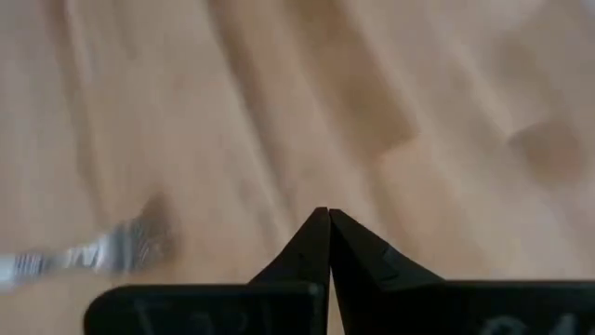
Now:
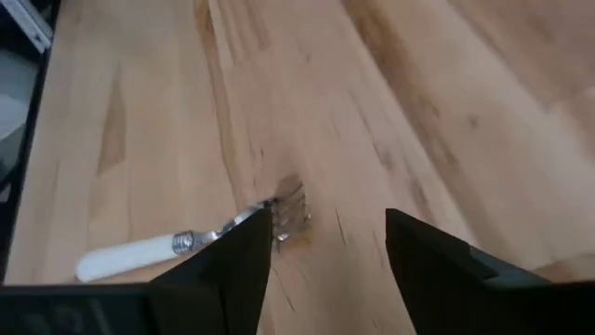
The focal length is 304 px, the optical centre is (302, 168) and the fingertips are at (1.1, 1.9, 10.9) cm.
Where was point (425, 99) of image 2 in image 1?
[277, 145]
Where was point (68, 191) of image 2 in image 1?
out of view
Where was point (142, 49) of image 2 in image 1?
out of view
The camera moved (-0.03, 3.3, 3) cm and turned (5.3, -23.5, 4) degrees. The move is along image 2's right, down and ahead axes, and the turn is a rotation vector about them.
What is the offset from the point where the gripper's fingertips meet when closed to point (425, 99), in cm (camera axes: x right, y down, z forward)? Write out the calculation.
Same point in image 1: (277, 145)
Lens distortion: small
Corrected for the turn = (277, 145) rotated by (-5.3, 23.5, -4) degrees = (405, 170)
Parallax in y = 170 − 99 = 71 px
Pixels from centre = 170 − 168 = 2 px
Depth = (focal length × move down − pixels from centre × move ahead) ÷ parallax = (304 × 3.3 − 2 × 3) ÷ 71 = (1003.2 − 6) ÷ 71 = 997.2 ÷ 71 = 14.0 cm
Right of the camera = (x − centre x) × depth ÷ focal length = (425 − 302) × 14.0 ÷ 304 = 5.7 cm
Down from the camera = (y − centre y) × depth ÷ focal length = (99 − 168) × 14.0 ÷ 304 = -3.2 cm
Offset = (right, down, depth) − fingertips = (5.7, -3.2, 14.0) − (1.1, 1.9, 10.9) = (4.6, -5.1, 3.1) cm
Between the fingers? no
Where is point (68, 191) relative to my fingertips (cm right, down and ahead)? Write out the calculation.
Same point in image 1: out of view, so can't triangulate
Estimated depth ≈ 24.2 cm
Right of the camera ≈ -18.9 cm
Down from the camera ≈ 1.8 cm
Offset = (right, down, depth) − fingertips = (-18.9, 1.8, 24.2) − (1.1, 1.9, 10.9) = (-20.0, -0.1, 13.3) cm
Between the fingers? no
